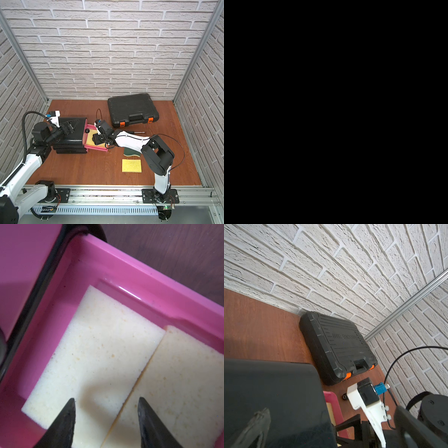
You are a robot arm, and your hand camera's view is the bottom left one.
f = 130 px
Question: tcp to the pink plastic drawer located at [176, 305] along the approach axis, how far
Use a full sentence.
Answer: In the pointing direction, the distance still to close between the jaws and the pink plastic drawer located at [176, 305] is 0.039 meters.

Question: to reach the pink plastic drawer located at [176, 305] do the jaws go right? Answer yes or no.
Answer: Yes

